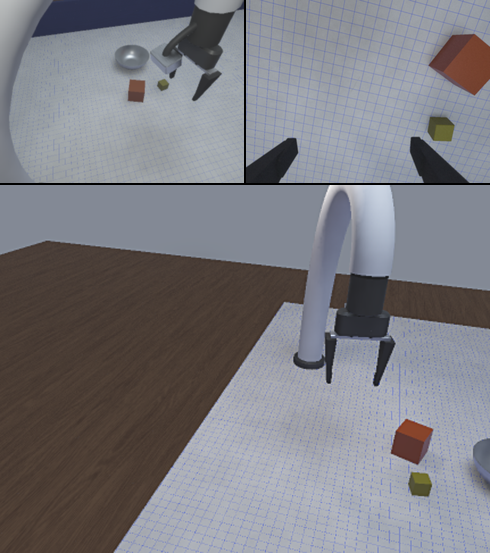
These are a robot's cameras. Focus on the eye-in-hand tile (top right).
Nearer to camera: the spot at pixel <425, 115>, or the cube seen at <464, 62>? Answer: the cube seen at <464, 62>
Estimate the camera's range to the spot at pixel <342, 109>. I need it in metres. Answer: around 0.303 m
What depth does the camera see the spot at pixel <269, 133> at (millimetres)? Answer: around 317 mm
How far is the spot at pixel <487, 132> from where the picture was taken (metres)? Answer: around 0.318 m
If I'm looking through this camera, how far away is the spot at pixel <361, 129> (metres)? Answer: around 0.316 m
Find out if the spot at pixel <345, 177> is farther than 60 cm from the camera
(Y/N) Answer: N
